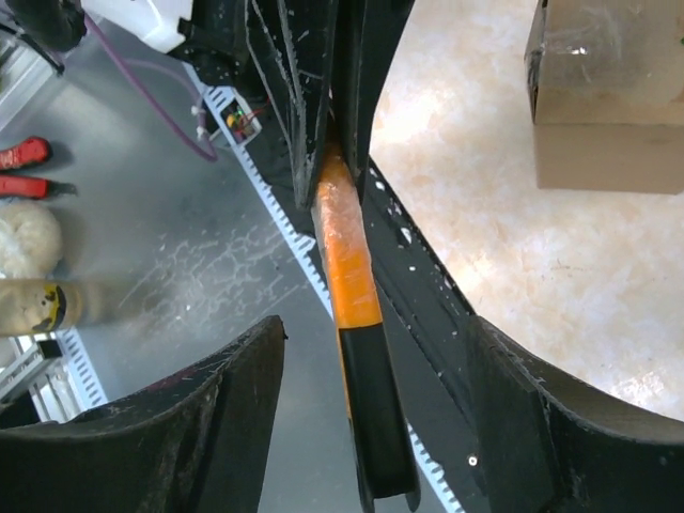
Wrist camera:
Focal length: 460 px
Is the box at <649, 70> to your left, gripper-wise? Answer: No.
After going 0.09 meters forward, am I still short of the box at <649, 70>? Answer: Yes.
